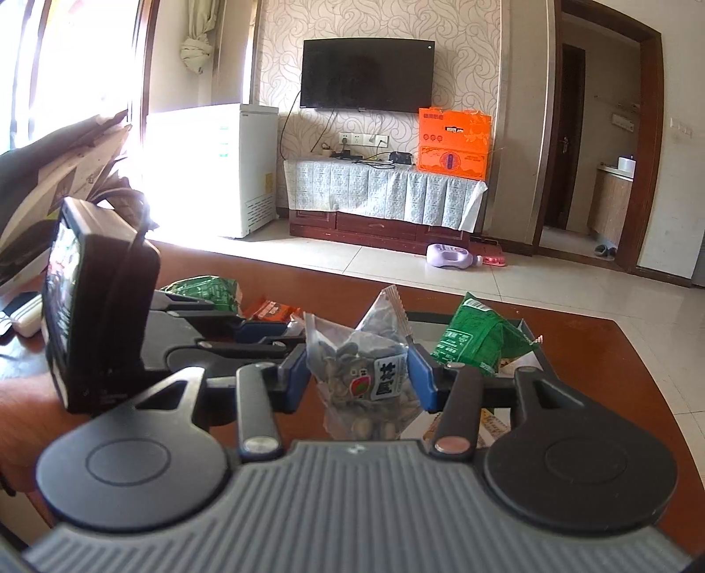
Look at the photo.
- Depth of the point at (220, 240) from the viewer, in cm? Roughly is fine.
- It's about 208 cm away.
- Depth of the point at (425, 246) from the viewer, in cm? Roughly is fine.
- It's about 201 cm away.
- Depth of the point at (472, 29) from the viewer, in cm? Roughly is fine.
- It's about 175 cm away.
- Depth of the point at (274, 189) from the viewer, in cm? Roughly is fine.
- It's about 243 cm away.
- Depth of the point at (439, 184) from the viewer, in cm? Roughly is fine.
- It's about 181 cm away.
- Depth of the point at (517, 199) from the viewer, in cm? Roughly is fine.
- It's about 211 cm away.
